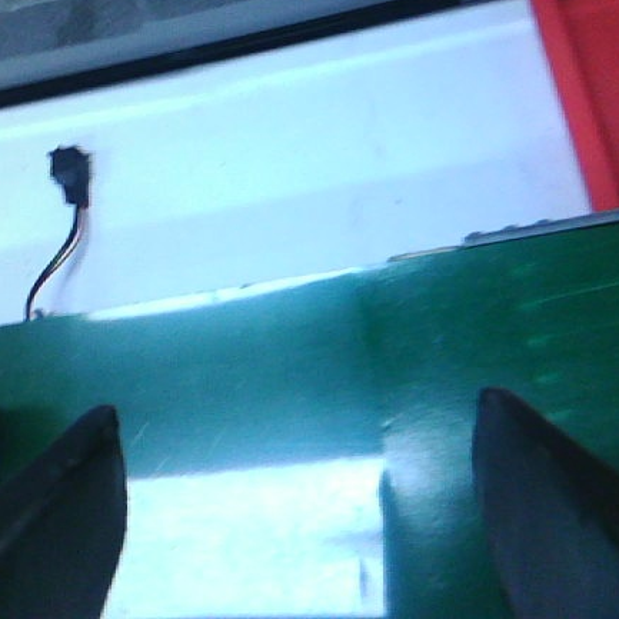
Is the breadth of the small black connector at x=70, y=165 smaller than 1.7 in? Format: JSON
Answer: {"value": true}
Camera distance of the small black connector at x=70, y=165? Report lengths in inches. Format: JSON
Answer: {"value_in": 16.6}
How long is the small black connector at x=70, y=165 physically? Report lengths in inches. Format: JSON
Answer: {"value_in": 1.4}
